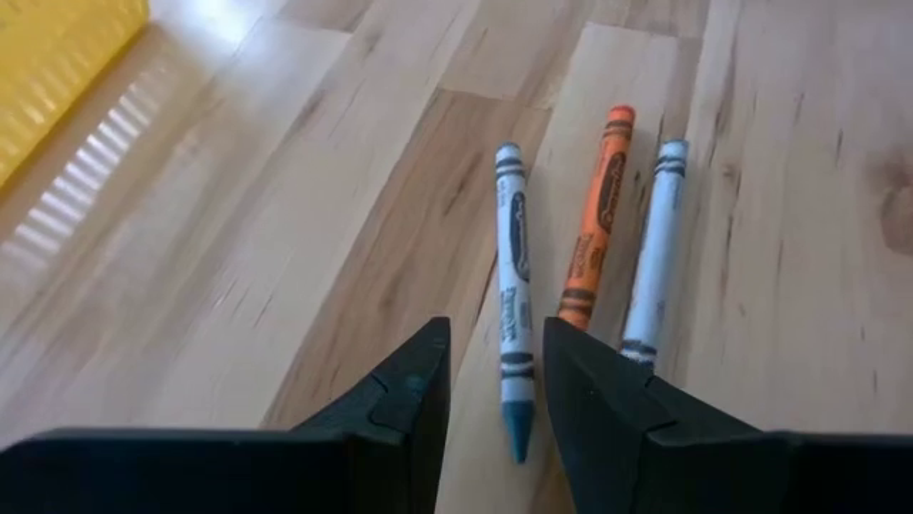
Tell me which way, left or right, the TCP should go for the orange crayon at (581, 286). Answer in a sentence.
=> To grasp the orange crayon at (581, 286), the jaws have to slide right.
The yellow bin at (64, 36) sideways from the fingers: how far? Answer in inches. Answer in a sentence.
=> Compared with the fingertips, the yellow bin at (64, 36) sits off to the side by 6 in to the left.
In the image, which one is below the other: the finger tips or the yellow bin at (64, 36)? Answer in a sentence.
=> In the image, the finger tips are below the yellow bin at (64, 36).
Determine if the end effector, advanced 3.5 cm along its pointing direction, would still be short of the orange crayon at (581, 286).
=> no
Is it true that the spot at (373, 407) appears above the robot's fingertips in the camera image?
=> No.
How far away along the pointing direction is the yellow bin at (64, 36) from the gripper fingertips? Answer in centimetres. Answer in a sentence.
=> Counting only the direction the gripper points, the yellow bin at (64, 36) is ahead of the jaw tips by 8 cm.
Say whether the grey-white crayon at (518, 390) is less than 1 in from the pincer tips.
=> yes
